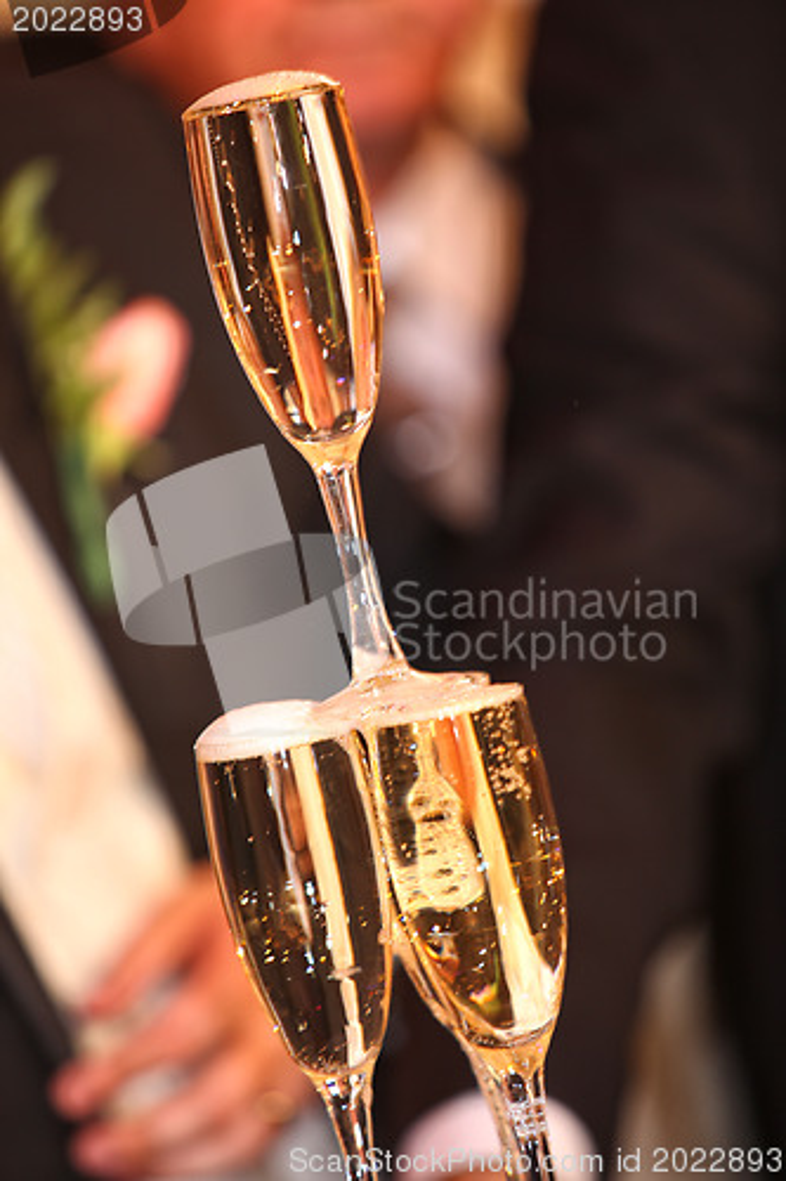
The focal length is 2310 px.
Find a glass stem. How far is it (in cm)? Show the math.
Pixel: (357, 575)
Endpoints: (333, 464), (378, 671)
Size in the image = √((378 − 333)² + (671 − 464)²) = 212 px
Actual size ≈ 7.3 cm
Depth = focal length × actual size ÷ size in the image = 2310 × 7.3 ÷ 212 = 79.5 cm
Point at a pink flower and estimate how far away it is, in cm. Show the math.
Pixel: (140, 367)
Endpoints: (123, 438), (154, 296)
Size in the image = √((154 − 123)² + (438 − 296)²) = 145 px
Actual size ≈ 5.5 cm
Depth = focal length × actual size ÷ size in the image = 2310 × 5.5 ÷ 145 = 87.6 cm
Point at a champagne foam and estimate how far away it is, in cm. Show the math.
Pixel: (260, 90)
Endpoints: (185, 112), (333, 79)
Size in the image = √((333 − 185)² + (112 − 79)²) = 152 px
Actual size ≈ 5.0 cm
Depth = focal length × actual size ÷ size in the image = 2310 × 5.0 ÷ 152 = 76.0 cm
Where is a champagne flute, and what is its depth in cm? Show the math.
Pixel: (303, 303)
Endpoints: (256, 81), (383, 686)
Size in the image = √((383 − 256)² + (686 − 81)²) = 618 px
Actual size ≈ 20.2 cm
Depth = focal length × actual size ÷ size in the image = 2310 × 20.2 ÷ 618 = 75.5 cm
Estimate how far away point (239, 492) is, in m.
0.84
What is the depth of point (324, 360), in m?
0.76
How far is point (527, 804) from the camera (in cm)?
77.4
